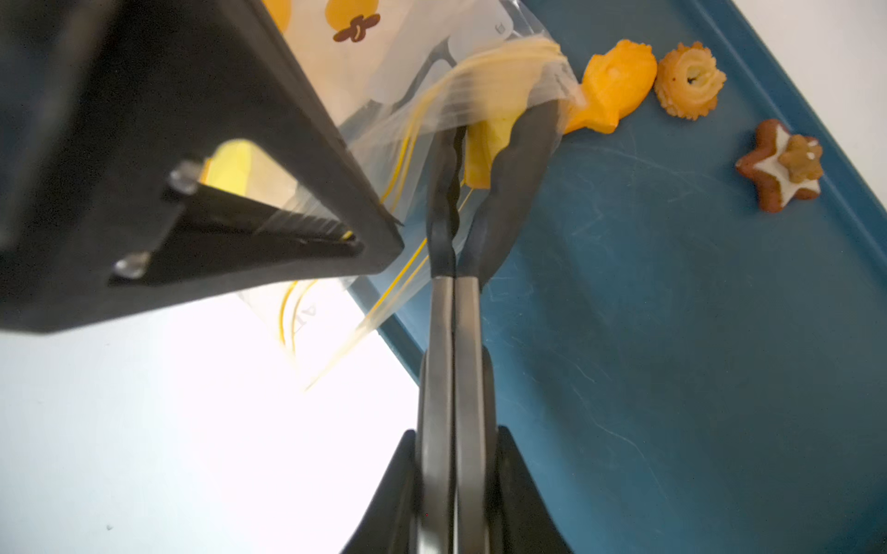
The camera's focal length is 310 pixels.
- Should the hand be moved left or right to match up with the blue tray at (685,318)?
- Right
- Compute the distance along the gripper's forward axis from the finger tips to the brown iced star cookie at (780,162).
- Around 12.5 cm
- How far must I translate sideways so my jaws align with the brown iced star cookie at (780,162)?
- Right by 18.9 cm
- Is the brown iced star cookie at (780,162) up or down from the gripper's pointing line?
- Up
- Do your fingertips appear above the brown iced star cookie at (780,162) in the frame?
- No
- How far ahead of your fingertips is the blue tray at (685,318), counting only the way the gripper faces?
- Around 9.2 cm
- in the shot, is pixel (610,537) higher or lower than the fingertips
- Lower
